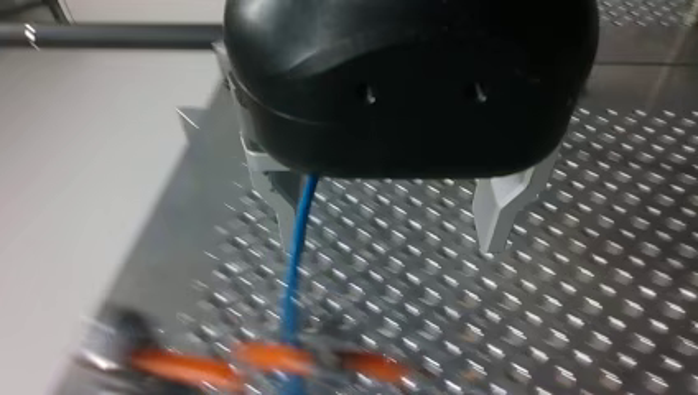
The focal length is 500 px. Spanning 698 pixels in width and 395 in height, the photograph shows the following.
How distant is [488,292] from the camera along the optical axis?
262mm

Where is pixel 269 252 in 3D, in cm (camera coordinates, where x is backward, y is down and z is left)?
(-28.1, 2.2, 4.8)

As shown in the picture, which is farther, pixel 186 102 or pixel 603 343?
pixel 186 102

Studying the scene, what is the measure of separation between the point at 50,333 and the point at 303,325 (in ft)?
0.431

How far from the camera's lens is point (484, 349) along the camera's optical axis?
0.789 feet

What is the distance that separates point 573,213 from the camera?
298 millimetres

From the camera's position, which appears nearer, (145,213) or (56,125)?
(145,213)

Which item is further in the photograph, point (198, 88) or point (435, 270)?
point (198, 88)

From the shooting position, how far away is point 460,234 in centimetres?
28.7

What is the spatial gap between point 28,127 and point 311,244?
277 mm

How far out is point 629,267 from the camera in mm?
270

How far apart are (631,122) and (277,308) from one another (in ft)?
0.930

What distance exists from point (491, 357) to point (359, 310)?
0.067m

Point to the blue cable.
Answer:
(295,254)

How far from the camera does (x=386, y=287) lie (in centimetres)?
26.0

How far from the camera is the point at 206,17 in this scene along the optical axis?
59.1 centimetres

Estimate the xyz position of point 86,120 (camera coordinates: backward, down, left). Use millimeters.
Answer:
(-404, -74, 216)

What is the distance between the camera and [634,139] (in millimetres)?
347
